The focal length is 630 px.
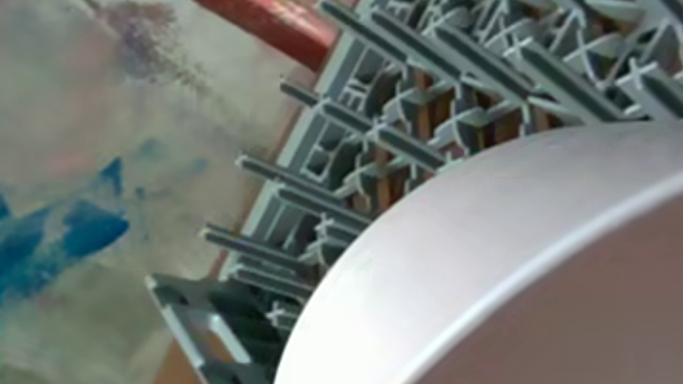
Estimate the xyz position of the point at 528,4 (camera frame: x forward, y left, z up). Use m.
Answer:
(0.379, -0.103, 0.104)

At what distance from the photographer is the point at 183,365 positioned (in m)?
0.538

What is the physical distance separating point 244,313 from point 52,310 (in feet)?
0.705

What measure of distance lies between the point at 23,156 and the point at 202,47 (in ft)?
0.541

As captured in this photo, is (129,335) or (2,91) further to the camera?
(129,335)

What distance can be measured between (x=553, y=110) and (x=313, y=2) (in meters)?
0.270

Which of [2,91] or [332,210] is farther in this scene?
[2,91]

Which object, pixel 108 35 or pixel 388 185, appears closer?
pixel 388 185

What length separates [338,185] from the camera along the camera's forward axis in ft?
1.436

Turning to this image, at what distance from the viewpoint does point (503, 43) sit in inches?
14.37

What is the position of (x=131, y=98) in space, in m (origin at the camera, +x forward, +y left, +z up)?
(0.485, 0.167, 0.074)

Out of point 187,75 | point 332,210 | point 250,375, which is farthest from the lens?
point 187,75

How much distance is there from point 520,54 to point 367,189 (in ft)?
0.527

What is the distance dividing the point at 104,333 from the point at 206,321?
0.210 meters

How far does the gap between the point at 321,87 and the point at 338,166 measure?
0.210 ft

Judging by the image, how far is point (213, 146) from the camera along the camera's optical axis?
53.7 centimetres

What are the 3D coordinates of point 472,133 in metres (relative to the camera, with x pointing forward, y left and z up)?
(0.365, -0.071, 0.032)

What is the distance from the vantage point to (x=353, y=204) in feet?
1.370

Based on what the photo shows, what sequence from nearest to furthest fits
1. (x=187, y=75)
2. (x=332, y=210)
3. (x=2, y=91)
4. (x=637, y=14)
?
(x=637, y=14)
(x=332, y=210)
(x=2, y=91)
(x=187, y=75)

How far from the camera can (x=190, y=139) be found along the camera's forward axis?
52.4cm

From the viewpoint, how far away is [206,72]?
509 millimetres

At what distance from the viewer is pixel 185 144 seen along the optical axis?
523mm

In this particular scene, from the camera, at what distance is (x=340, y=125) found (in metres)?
0.439
